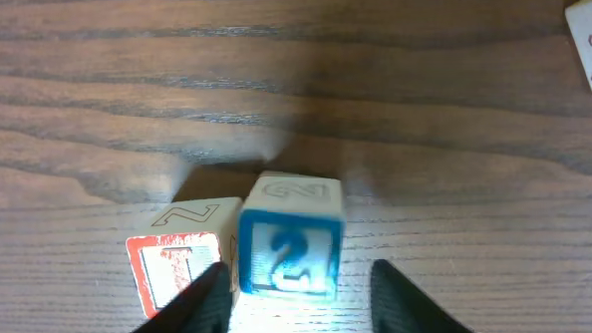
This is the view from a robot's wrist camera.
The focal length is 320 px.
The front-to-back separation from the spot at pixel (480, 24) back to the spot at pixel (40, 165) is 25 mm.
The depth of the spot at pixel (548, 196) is 113 mm.
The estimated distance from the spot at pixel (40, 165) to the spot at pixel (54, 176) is 7 mm.
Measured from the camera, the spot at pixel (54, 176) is 128 mm away.
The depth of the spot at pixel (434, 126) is 111 mm.
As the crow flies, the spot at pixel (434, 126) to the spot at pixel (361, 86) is 29 mm.
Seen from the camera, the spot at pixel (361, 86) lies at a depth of 110 mm.
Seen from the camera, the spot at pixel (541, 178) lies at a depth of 112 mm.
